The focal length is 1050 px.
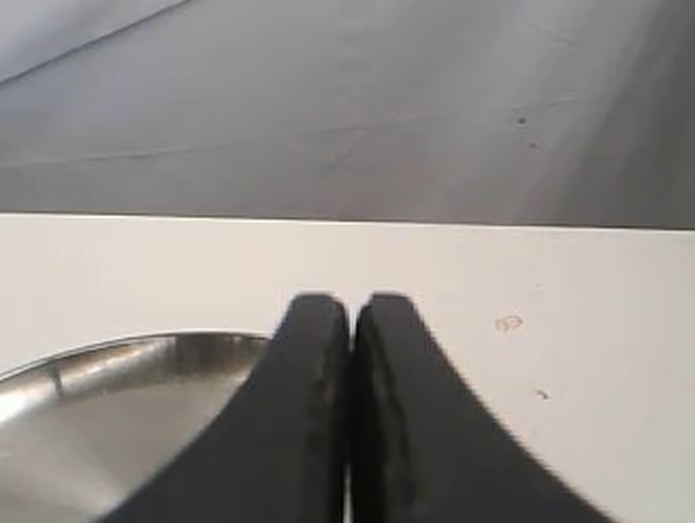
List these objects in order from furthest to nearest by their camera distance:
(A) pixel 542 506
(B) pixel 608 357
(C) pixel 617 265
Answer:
1. (C) pixel 617 265
2. (B) pixel 608 357
3. (A) pixel 542 506

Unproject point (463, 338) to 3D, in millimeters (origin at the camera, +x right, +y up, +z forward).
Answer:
(64, -42, 591)

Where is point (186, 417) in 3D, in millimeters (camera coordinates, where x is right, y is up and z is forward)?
(-78, -74, 522)

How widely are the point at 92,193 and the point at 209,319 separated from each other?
2.419 feet

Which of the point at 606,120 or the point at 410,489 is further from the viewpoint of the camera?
the point at 606,120

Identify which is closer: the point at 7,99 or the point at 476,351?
the point at 476,351

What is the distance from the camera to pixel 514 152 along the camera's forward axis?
128.1cm

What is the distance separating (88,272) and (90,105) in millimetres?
632

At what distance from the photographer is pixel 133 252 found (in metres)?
0.688

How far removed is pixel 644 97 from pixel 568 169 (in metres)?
0.126

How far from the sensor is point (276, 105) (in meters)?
1.250

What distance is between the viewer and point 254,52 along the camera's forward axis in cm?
122.0

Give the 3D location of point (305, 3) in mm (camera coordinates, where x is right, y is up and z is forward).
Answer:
(-48, 299, 1195)

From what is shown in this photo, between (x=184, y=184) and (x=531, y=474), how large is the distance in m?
1.235

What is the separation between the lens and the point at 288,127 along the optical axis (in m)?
1.263

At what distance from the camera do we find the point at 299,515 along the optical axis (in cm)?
7.3

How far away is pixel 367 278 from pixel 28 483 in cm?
25.0

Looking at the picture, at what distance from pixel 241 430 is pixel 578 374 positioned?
49.0 centimetres

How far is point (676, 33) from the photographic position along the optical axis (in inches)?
48.16

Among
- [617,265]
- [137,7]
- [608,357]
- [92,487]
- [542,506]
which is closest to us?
[542,506]

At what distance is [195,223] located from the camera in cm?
73.3

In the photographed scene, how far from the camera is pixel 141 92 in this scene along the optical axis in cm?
124.0

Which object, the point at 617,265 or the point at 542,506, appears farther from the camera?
the point at 617,265
